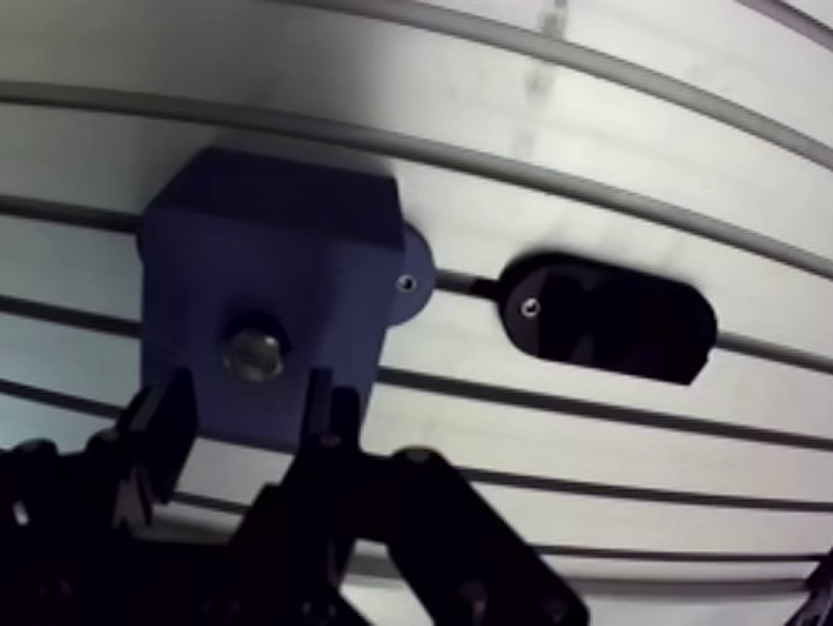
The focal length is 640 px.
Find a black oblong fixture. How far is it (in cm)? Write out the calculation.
Position in the image: (601, 315)
Endpoints: (593, 367), (616, 266)
Apparent span = √((616 − 593)² + (367 − 266)²) = 104 px
Real span ≈ 4.3 cm
Depth = focal length × real span / apparent span = 640 × 4.3 / 104 = 26.5 cm
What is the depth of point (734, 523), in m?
0.334
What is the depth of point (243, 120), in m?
0.229
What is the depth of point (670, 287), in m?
0.249
